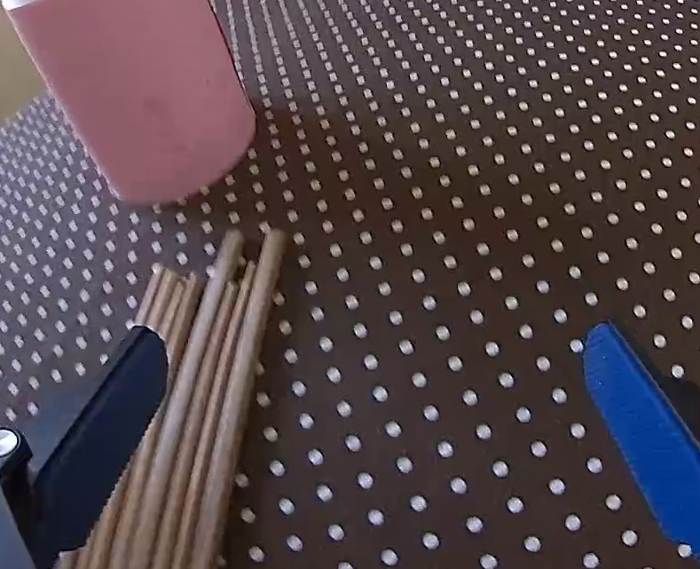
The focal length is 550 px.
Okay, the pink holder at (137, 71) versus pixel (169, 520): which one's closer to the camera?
Pixel (169, 520).

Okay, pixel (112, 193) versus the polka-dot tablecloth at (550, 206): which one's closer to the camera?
The polka-dot tablecloth at (550, 206).

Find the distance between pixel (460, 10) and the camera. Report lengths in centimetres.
28.2 cm.

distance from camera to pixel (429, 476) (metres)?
0.150 m.

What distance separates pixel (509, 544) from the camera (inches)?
5.2 in.

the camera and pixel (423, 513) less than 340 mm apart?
Yes.

